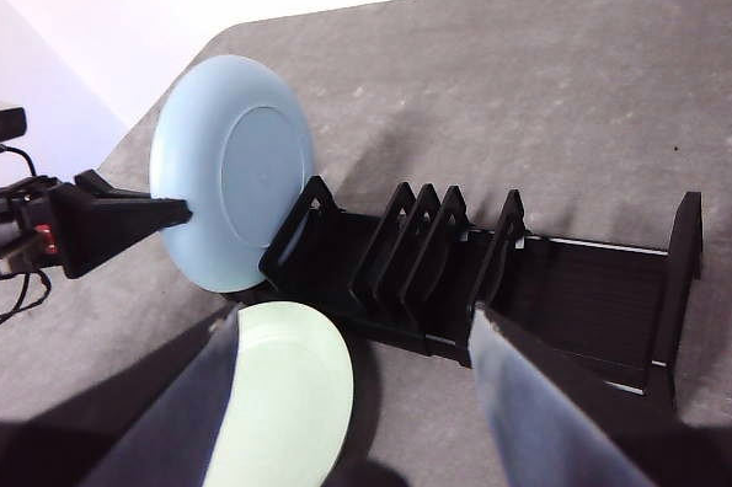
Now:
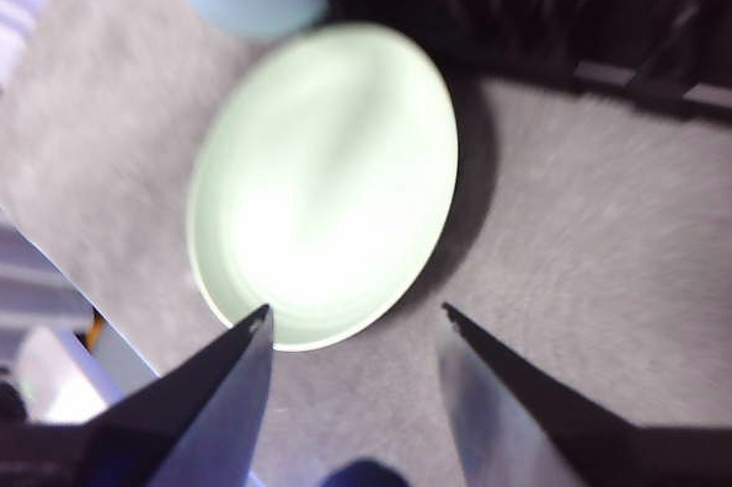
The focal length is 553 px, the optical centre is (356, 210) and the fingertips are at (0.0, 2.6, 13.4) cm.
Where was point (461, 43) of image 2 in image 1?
[356, 318]
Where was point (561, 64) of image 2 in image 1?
[417, 333]
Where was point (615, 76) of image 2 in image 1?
[447, 341]
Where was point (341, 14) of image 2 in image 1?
[273, 295]
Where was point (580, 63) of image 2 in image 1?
[426, 335]
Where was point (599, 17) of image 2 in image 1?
[438, 307]
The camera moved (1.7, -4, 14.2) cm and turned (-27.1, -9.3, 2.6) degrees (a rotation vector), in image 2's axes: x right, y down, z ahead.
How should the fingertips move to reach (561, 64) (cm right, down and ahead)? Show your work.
In image 1: (417, 333)
Lens distortion: small
Without the rotation = (417, 333) rotated by (27.1, 9.3, -2.6) degrees = (513, 60)
Disparity in x = 513 - 561 = -48 px
Pixels from centre = 513 - 356 = 157 px
Depth = (focal length · move right - pixels from centre · move ahead) / disparity = (553 · 1.7 - 157 · 14.2) / (-48) = (940.1 - 2229.4) / (-48) = -1289.3 / (-48) = 26.9 cm
Right of the camera = (x - centre x) · depth / focal length = (561 - 356) · 26.9 / 553 = 10.0 cm
Down from the camera = (y - centre y) · depth / focal length = (64 - 210) · 26.9 / 553 = -7.1 cm
Offset = (right, down, depth) - fingertips = (10.0, -7.1, 26.9) - (0.0, 2.6, 13.4) = (10.0, -9.7, 13.5) cm
Between the fingers? no
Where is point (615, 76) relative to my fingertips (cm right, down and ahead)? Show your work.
In image 1: (447, 341)
Lens distortion: small
Without the rotation = (447, 341) rotated by (27.1, 9.3, -2.6) degrees = (545, 67)
Disparity in x = 545 - 615 = -70 px
Pixels from centre = 545 - 356 = 189 px
Depth = (focal length · move right - pixels from centre · move ahead) / disparity = (553 · 1.7 - 189 · 14.2) / (-70) = (940.1 - 2683.8) / (-70) = -1743.7 / (-70) = 24.9 cm
Right of the camera = (x - centre x) · depth / focal length = (615 - 356) · 24.9 / 553 = 11.7 cm
Down from the camera = (y - centre y) · depth / focal length = (76 - 210) · 24.9 / 553 = -6.0 cm
Offset = (right, down, depth) - fingertips = (11.7, -6.0, 24.9) - (0.0, 2.6, 13.4) = (11.7, -8.6, 11.5) cm
Between the fingers? no
